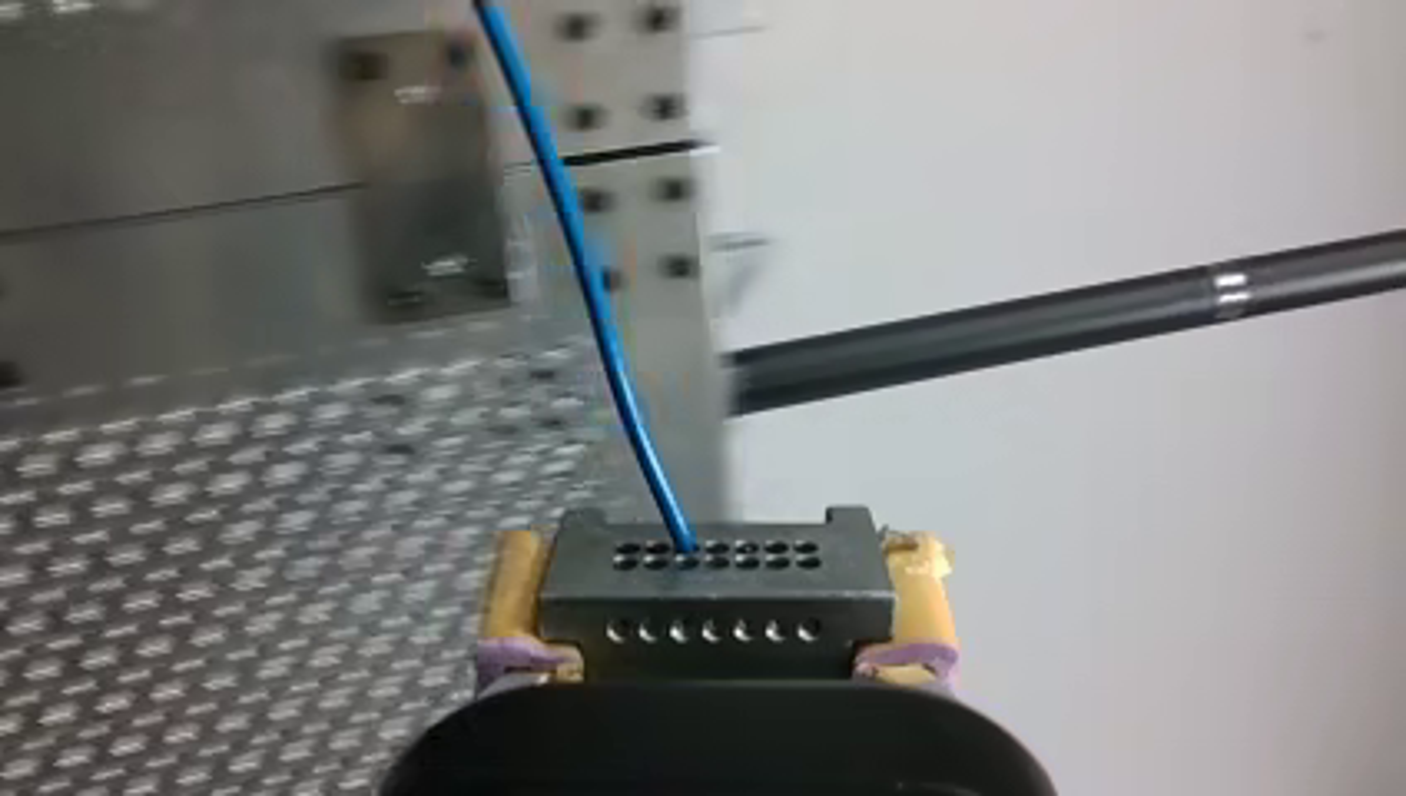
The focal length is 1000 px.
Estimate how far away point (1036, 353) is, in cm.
47.0
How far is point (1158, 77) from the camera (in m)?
0.46
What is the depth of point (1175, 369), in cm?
49.3
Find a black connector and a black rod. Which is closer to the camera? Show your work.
Black connector: pixel (714, 611), depth ~ 11.1 cm
Black rod: pixel (1066, 316), depth ~ 47.1 cm
Depths: 11.1 < 47.1
Closer to the camera: black connector
